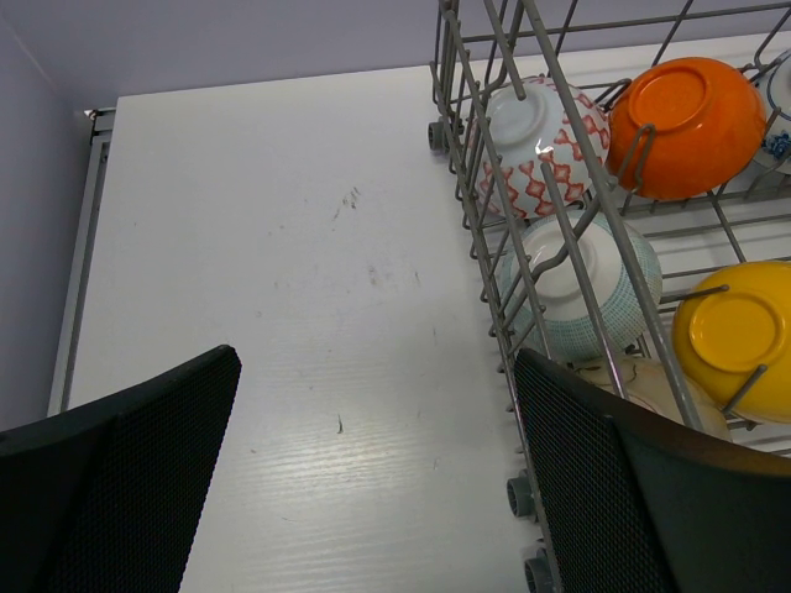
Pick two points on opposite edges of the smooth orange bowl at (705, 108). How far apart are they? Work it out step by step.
Actual size ≈ 10.3 cm
Edges: (685, 58), (685, 198)
Apparent size = 198 − 58 = 140 px
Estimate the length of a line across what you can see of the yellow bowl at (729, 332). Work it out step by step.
Actual size ≈ 8.5 cm
Edges: (731, 267), (731, 397)
Apparent size = 397 − 267 = 130 px
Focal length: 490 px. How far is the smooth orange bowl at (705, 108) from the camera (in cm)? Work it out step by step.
Distance from the camera = focal length × actual size ÷ apparent size = 490 × 10.3 ÷ 140 = 36.0 cm
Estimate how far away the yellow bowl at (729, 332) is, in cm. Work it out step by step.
Distance from the camera = focal length × actual size ÷ apparent size = 490 × 8.5 ÷ 130 = 32.0 cm
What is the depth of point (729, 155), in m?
0.351
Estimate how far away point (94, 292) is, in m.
0.434
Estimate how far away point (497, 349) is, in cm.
40.2
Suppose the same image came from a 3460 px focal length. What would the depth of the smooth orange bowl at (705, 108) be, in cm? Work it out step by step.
Distance from the camera = focal length × actual size ÷ apparent size = 3460 × 10.3 ÷ 140 = 254.6 cm
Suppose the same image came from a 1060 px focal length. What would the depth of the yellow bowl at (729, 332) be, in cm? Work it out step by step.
Distance from the camera = focal length × actual size ÷ apparent size = 1060 × 8.5 ÷ 130 = 69.3 cm
